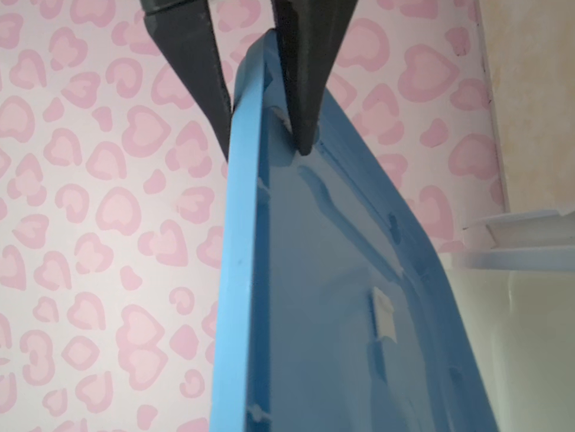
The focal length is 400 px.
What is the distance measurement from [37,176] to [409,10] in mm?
579

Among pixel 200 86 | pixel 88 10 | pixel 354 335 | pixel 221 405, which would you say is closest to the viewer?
pixel 221 405

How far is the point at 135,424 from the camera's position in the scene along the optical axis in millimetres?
534

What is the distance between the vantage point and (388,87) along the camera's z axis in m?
0.624

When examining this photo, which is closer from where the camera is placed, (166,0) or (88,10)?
(166,0)

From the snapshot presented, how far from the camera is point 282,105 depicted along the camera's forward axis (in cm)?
18.5

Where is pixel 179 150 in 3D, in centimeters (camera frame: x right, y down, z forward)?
(-16.2, -9.2, 58.4)

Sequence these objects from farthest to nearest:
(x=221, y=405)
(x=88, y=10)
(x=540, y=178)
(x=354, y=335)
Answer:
(x=88, y=10), (x=540, y=178), (x=354, y=335), (x=221, y=405)

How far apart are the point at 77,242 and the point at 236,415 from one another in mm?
560

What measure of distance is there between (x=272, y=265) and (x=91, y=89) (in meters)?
0.574

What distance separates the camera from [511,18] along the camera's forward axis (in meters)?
0.556

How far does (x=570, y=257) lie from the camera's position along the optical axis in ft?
0.820

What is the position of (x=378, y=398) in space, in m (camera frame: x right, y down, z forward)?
(0.034, 0.068, 0.167)

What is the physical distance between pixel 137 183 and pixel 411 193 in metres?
0.384

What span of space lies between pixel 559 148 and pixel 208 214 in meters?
0.389

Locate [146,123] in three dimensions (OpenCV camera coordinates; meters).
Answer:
(-0.212, -0.132, 0.582)

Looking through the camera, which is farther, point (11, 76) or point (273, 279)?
point (11, 76)

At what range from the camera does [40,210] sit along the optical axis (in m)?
0.550

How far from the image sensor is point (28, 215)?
1.794 feet

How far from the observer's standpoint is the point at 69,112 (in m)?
0.569

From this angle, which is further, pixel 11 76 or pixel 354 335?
pixel 11 76

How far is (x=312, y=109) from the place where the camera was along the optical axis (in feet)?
0.558

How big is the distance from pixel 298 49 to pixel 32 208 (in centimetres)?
56.2
